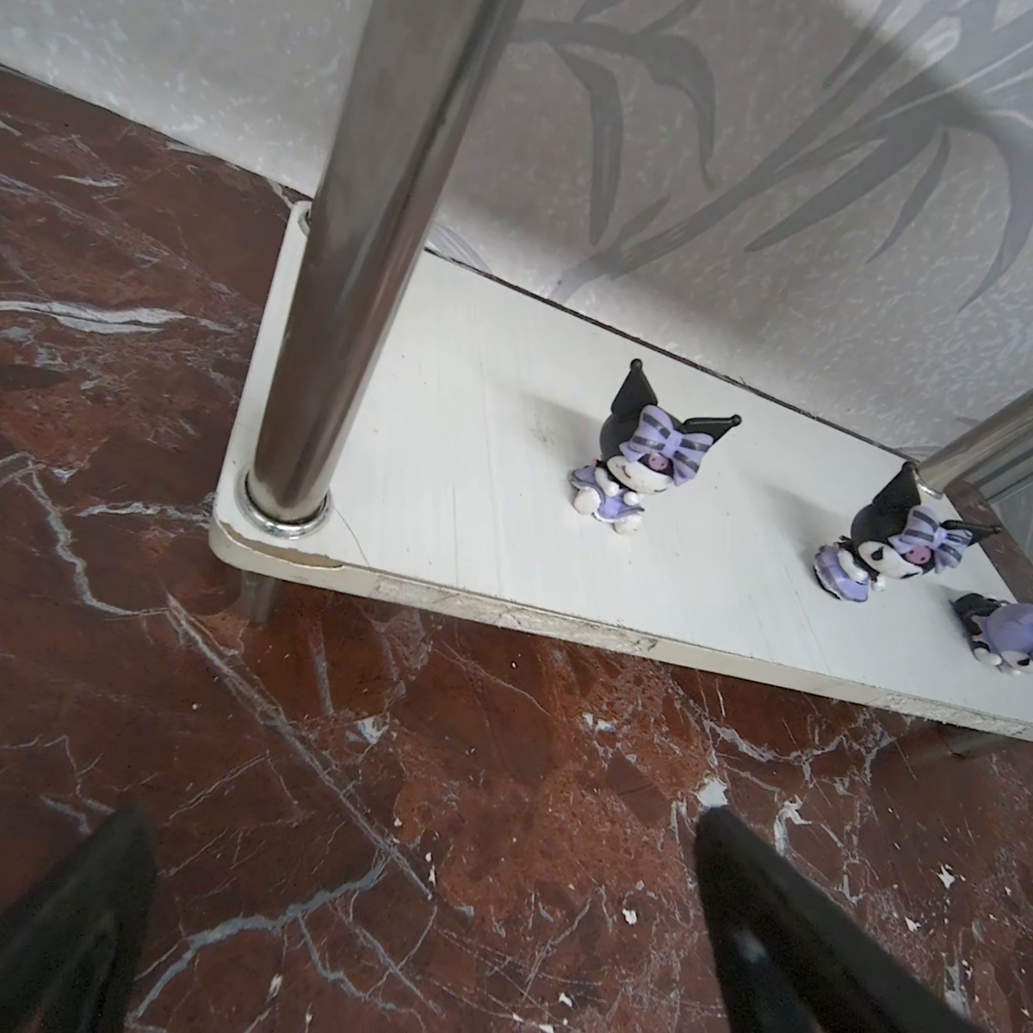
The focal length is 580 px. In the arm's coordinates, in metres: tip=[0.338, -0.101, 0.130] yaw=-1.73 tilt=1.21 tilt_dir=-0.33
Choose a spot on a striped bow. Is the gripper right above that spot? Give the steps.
Striped bow: at (654, 439)
Spot straight below the gripper: (265, 943)
Error right in the picture ≈ 0.096 m
Error up in the picture ≈ 0.136 m
Picture right, in the arm's axes = (cos(yaw), sin(yaw)) = (cos(-1.73), sin(-1.73)) = (-0.159, -0.987)
Picture up, in the arm's axes = (-sin(yaw), cos(yaw)) = (0.987, -0.159)
Move = error right × picture right + error up × picture up = 0.096 × (-0.159, -0.987) + 0.136 × (0.987, -0.159) = (0.119, -0.116) m
Target = tip + move = (0.338, -0.101) + (0.119, -0.116) = (0.457, -0.217) m
Distance to move = √(0.119² + (-0.116)²) = 0.166 m
Lined up (within 0.02 m)? 0.166 ≥ 0.02, so no
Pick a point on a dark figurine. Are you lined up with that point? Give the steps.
Dark figurine: at (1022, 636)
Spot straight below the gripper: (265, 943)
Error right in the picture ≈ 0.350 m
Error up in the picture ≈ 0.124 m
Picture right, in the arm's axes = (cos(yaw), sin(yaw)) = (cos(-1.73), sin(-1.73)) = (-0.159, -0.987)
Picture up, in the arm's axes = (-sin(yaw), cos(yaw)) = (0.987, -0.159)
Move = error right × picture right + error up × picture up = 0.350 × (-0.159, -0.987) + 0.124 × (0.987, -0.159) = (0.067, -0.365) m
Target = tip + move = (0.338, -0.101) + (0.067, -0.365) = (0.405, -0.466) m
Distance to move = √(0.067² + (-0.365)²) = 0.371 m
Lined up (within 0.02 m)? 0.371 ≥ 0.02, so no
